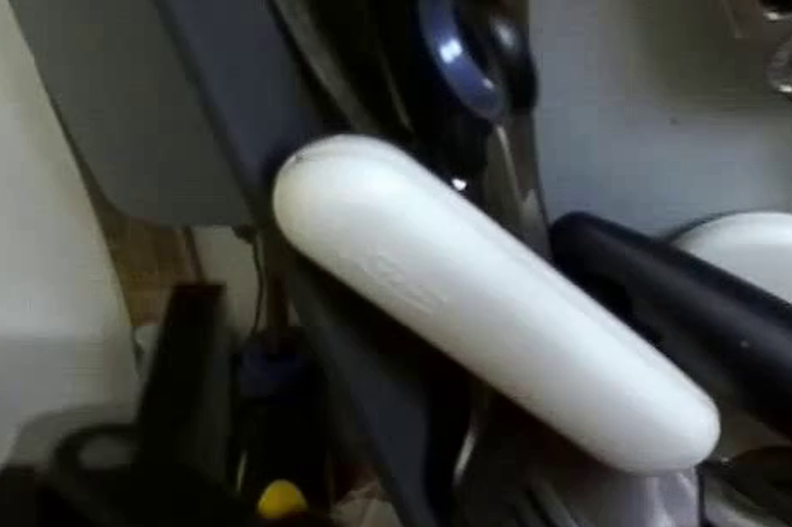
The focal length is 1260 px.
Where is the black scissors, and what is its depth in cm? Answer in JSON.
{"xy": [449, 26], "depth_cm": 20.4}
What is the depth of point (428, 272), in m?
0.225
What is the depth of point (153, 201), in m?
0.288
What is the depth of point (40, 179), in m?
0.322
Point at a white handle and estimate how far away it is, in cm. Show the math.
Pixel: (371, 220)
Endpoints: (459, 362), (535, 255)
Apparent size = sqrt((535 - 459)^2 + (362 - 255)^2) = 131 px
Real size ≈ 2.5 cm
Depth = focal length * real size / apparent size = 1260 * 2.5 / 131 = 24.0 cm
